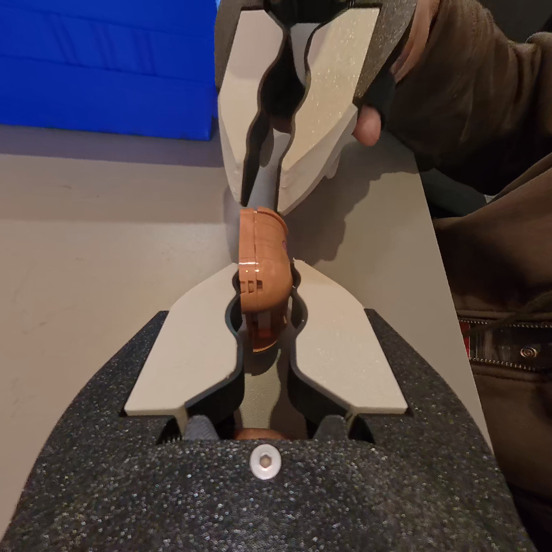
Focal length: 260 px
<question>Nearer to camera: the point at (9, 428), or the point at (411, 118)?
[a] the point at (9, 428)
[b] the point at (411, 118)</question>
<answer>a</answer>
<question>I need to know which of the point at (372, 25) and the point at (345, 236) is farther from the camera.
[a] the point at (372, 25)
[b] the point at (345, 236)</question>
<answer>b</answer>
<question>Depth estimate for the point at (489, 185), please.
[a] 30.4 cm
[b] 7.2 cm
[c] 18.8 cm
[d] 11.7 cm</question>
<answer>a</answer>
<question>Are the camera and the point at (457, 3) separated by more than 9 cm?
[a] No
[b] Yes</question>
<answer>b</answer>
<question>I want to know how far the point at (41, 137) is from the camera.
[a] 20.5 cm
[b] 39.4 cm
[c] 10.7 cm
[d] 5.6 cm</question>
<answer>a</answer>
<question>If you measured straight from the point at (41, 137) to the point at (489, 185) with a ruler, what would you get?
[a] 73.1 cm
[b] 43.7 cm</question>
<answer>b</answer>
